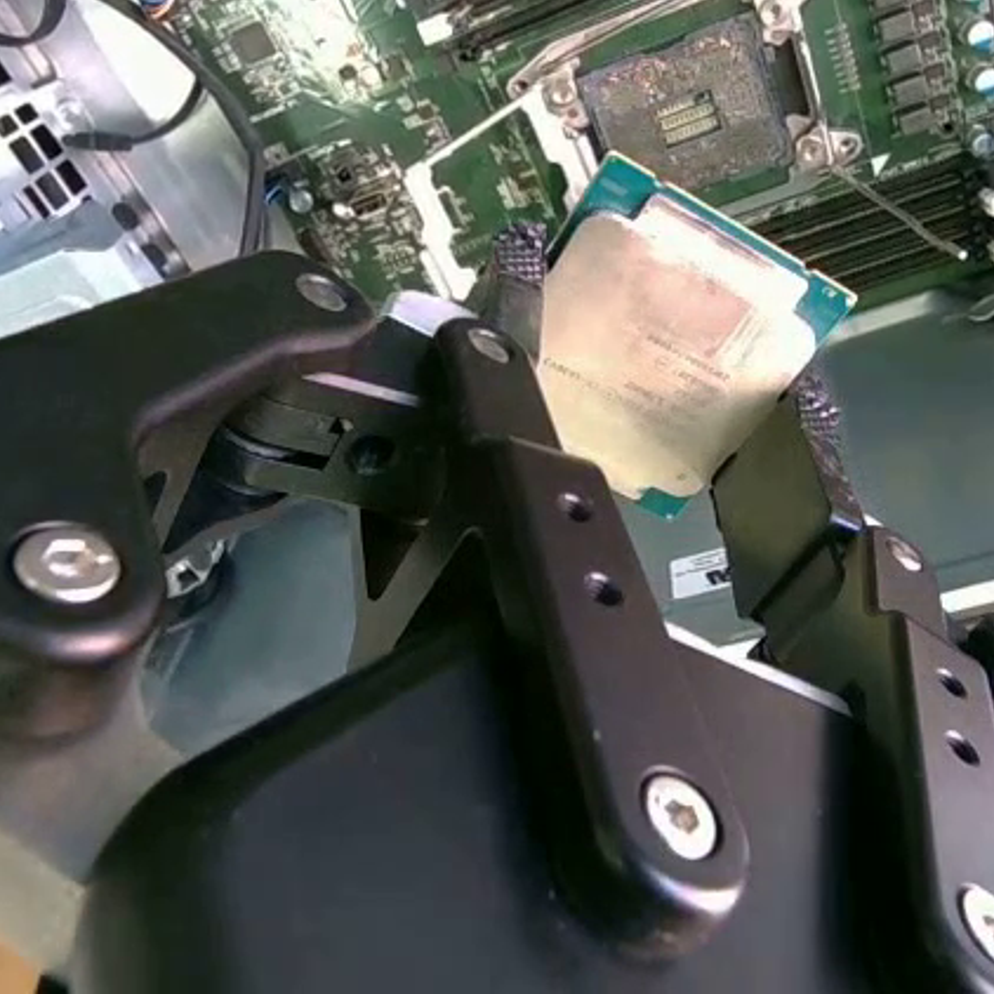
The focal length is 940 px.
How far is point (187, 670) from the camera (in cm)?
33.3
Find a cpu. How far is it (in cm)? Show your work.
Location: (691, 335)
Opposite edges: (544, 273), (766, 412)
Span in the image = √((766 - 544)² + (412 - 273)²) = 262 px
True span ≈ 4.1 cm
Distance = focal length × true span / span in the image = 940 × 4.1 / 262 = 14.7 cm
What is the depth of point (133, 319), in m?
0.086
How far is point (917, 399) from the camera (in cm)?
30.2
